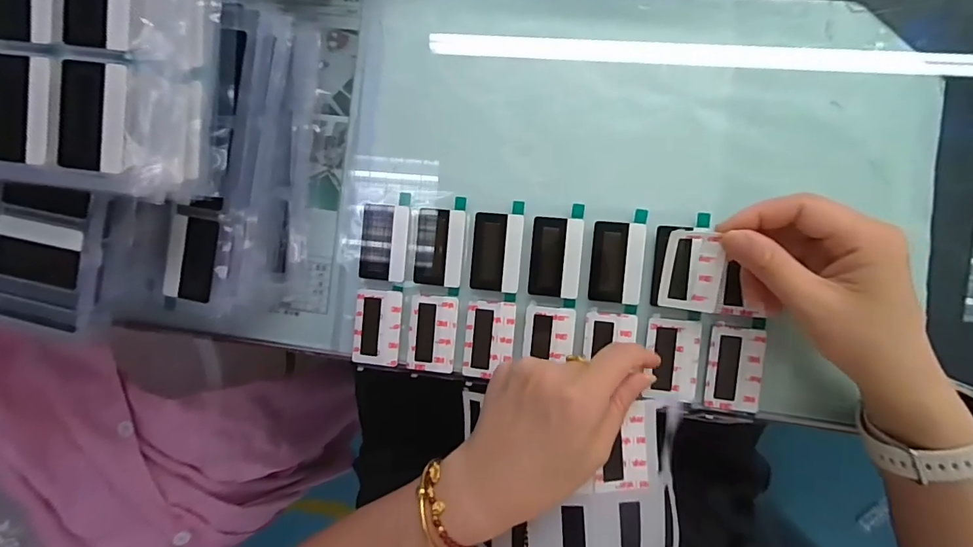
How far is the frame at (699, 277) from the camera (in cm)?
29.0
